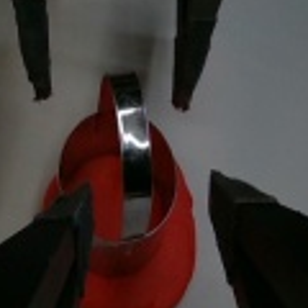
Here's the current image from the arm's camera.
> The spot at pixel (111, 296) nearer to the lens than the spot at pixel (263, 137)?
Yes
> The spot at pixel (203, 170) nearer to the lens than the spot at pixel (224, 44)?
Yes
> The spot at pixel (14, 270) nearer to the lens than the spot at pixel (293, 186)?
Yes
